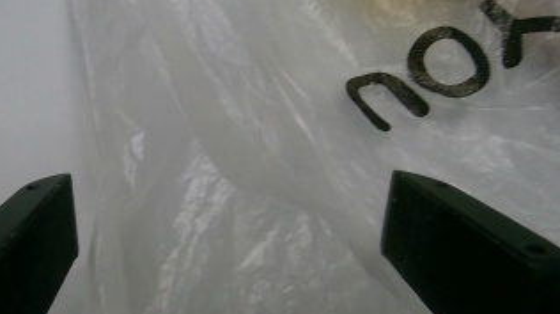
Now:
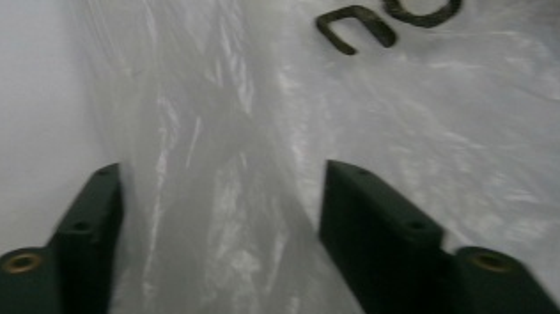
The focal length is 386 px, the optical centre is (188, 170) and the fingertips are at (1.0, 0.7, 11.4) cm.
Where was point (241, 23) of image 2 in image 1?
[264, 96]
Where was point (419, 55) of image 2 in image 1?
[451, 129]
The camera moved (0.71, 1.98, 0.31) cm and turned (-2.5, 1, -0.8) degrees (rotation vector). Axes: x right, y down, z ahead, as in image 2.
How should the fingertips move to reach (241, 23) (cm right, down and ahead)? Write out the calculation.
Match in image 1: (264, 96)
Lens distortion: small
Corrected for the turn = (264, 96) rotated by (2.5, -1, 0.8) degrees = (259, 80)
Disparity in y = 80 - 23 = 57 px
Pixels from centre = 80 - 170 = -90 px
Depth = (focal length * move down - pixels from centre * move ahead) / disparity = (386 * 1.98 - (-90) * 0.31) / 57 = (764.28 - (-27.9)) / 57 = 792.18 / 57 = 13.9 cm
Right of the camera = (x - centre x) * depth / focal length = (241 - 188) * 13.9 / 386 = 1.9 cm
Down from the camera = (y - centre y) * depth / focal length = (23 - 170) * 13.9 / 386 = -5.3 cm
From the fingertips = (right, down, depth) - fingertips = (1.9, -5.3, 13.9) - (1.0, 0.7, 11.4) = (0.9, -6.0, 2.5) cm
Between the fingers? no
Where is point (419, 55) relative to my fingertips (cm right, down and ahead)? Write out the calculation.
Match in image 1: (451, 129)
Lens distortion: small
Corrected for the turn = (451, 129) rotated by (2.5, -1, 0.8) degrees = (443, 116)
Disparity in y = 116 - 55 = 61 px
Pixels from centre = 116 - 170 = -54 px
Depth = (focal length * move down - pixels from centre * move ahead) / disparity = (386 * 1.98 - (-54) * 0.31) / 61 = (764.28 - (-16.74)) / 61 = 781.02 / 61 = 12.8 cm
Right of the camera = (x - centre x) * depth / focal length = (419 - 188) * 12.8 / 386 = 7.7 cm
Down from the camera = (y - centre y) * depth / focal length = (55 - 170) * 12.8 / 386 = -3.8 cm
From the fingertips = (right, down, depth) - fingertips = (7.7, -3.8, 12.8) - (1.0, 0.7, 11.4) = (6.7, -4.5, 1.4) cm
Between the fingers? no
